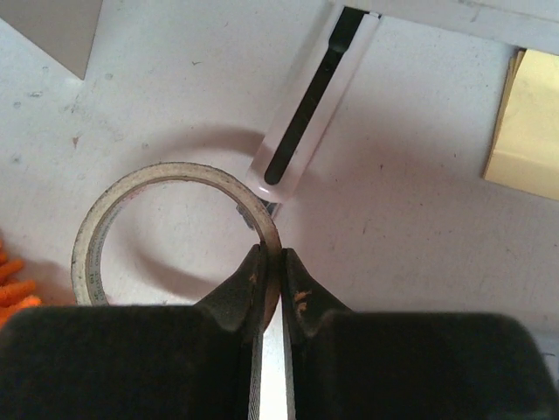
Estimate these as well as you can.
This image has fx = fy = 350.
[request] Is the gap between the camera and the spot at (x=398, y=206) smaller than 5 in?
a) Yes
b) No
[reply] b) No
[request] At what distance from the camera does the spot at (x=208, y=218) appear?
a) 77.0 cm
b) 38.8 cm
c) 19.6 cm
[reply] c) 19.6 cm
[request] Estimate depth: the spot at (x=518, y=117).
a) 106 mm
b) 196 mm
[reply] b) 196 mm
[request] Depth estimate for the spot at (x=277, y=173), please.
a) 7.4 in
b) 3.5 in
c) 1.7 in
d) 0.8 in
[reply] a) 7.4 in
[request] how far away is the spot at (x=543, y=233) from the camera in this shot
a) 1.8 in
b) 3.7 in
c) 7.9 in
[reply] c) 7.9 in
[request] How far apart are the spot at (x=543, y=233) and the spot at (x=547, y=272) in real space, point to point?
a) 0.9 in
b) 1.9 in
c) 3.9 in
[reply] a) 0.9 in
